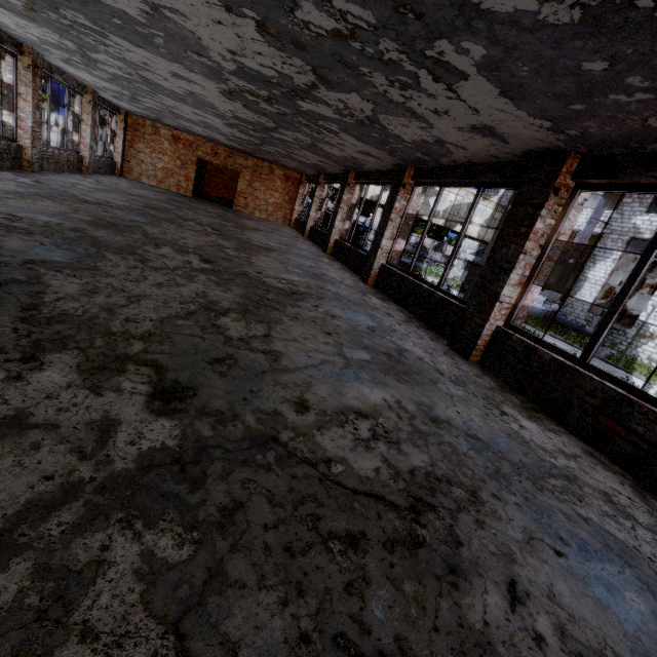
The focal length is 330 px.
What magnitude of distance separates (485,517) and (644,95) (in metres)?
3.68

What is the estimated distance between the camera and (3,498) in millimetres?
1417

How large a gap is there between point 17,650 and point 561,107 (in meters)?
5.26

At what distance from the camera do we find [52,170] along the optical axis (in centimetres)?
1146

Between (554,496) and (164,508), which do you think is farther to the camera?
(554,496)

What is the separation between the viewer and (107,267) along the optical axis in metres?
4.38

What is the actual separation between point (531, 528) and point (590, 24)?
11.3 feet

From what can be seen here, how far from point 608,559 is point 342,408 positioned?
2044 millimetres

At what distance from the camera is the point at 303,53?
406cm

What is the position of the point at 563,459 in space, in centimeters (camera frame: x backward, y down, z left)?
(-325, 130, -232)

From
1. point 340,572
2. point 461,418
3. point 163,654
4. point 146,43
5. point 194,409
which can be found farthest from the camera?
point 146,43

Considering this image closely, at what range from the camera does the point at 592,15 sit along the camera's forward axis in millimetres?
2166

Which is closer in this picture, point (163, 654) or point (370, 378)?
point (163, 654)

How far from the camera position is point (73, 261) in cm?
422

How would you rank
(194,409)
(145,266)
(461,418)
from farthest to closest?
(145,266) → (461,418) → (194,409)

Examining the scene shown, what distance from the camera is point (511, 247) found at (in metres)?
4.96

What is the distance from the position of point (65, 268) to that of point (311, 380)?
3.30 metres

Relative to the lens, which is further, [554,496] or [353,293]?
[353,293]

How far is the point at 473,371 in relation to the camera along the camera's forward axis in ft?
16.4

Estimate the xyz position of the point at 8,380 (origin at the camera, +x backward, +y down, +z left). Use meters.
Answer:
(-2.04, 0.32, 1.99)

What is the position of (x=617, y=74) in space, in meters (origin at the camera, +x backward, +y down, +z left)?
(-2.64, -2.04, -2.32)

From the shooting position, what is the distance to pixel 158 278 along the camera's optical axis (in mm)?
4578

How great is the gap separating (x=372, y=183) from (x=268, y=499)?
11.0 meters
